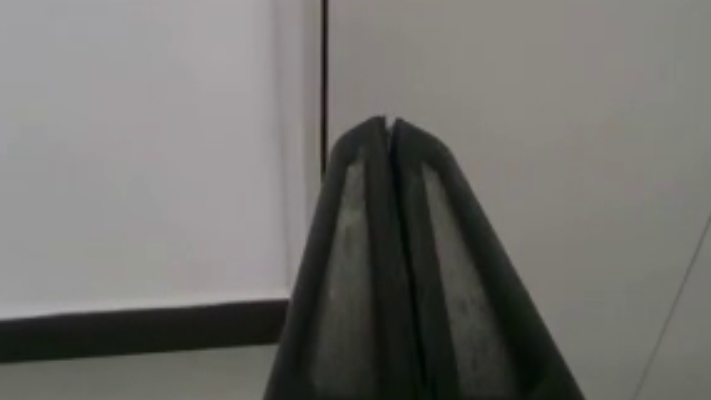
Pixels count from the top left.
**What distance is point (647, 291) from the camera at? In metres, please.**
Somewhere near 0.427 metres.

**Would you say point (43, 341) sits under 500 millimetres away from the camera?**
no

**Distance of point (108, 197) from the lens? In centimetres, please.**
That's 58.1 centimetres.

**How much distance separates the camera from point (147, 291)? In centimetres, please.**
Looks like 64.5 centimetres.

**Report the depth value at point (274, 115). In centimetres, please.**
56.4 centimetres or so.

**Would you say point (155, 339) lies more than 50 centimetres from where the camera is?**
yes

